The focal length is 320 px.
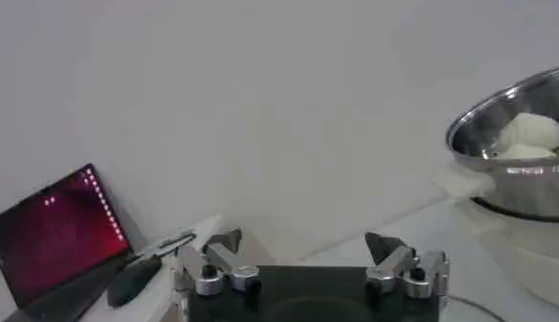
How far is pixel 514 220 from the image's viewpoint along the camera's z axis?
1.118 ft

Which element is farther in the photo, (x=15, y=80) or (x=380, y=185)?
(x=15, y=80)

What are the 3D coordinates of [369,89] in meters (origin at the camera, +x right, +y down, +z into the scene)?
(0.188, -0.148, 0.655)

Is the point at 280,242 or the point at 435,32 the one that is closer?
the point at 435,32

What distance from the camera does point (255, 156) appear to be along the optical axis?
73.0 centimetres

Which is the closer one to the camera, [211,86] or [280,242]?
[211,86]

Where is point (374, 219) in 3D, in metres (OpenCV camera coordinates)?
(0.220, 0.136, 0.730)

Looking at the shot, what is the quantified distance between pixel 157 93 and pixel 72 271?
51.6 cm

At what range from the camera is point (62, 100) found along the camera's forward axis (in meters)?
0.770

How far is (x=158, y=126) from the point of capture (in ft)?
2.455

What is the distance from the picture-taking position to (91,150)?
0.791m

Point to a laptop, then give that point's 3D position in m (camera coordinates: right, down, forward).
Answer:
(56, 235), at (-0.574, 0.193, 0.832)

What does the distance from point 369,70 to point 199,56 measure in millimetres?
364

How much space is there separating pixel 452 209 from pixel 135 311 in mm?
623

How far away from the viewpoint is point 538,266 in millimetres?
358

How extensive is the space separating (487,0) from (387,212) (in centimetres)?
46.7

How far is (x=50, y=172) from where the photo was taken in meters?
0.824

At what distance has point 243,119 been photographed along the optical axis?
2.337ft
